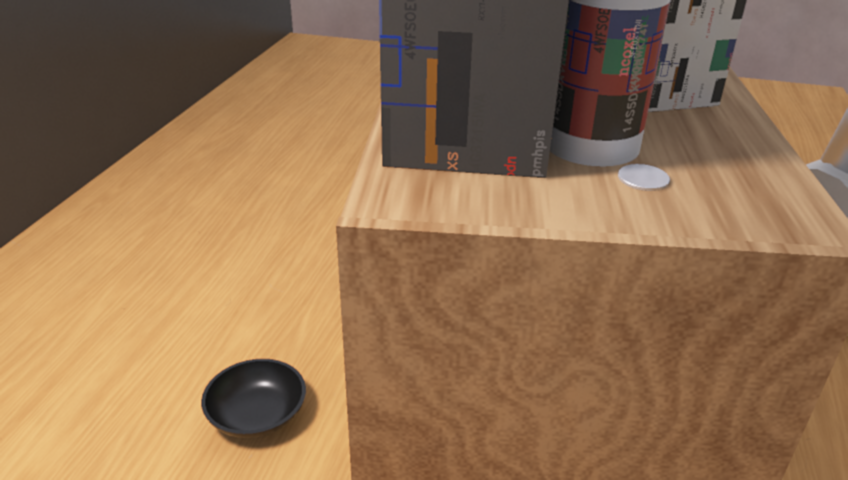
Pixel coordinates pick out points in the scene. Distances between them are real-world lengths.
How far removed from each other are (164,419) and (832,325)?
0.47 m

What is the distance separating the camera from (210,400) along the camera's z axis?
56.2 cm

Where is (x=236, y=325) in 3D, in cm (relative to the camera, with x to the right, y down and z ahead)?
(-17.3, 7.9, 66.0)

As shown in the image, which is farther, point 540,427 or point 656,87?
point 656,87

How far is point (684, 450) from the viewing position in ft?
1.28

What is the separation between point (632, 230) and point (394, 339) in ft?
0.42

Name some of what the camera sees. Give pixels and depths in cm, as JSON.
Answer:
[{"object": "bowl", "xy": [253, 397], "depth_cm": 58.0}]

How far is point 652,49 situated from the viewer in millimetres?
354

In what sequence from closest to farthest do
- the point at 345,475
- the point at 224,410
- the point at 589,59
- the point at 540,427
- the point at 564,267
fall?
the point at 564,267
the point at 589,59
the point at 540,427
the point at 345,475
the point at 224,410

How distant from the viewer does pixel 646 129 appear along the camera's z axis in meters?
0.42

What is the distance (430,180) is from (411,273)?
55mm

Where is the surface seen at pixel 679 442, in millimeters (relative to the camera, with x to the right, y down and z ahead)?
(138, 109, 386)

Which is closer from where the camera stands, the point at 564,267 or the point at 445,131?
the point at 564,267

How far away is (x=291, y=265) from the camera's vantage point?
2.429ft

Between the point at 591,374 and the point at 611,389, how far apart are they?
15mm

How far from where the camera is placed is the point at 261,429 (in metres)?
0.53

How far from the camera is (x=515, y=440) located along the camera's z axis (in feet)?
1.30

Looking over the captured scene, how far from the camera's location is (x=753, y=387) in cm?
36.0
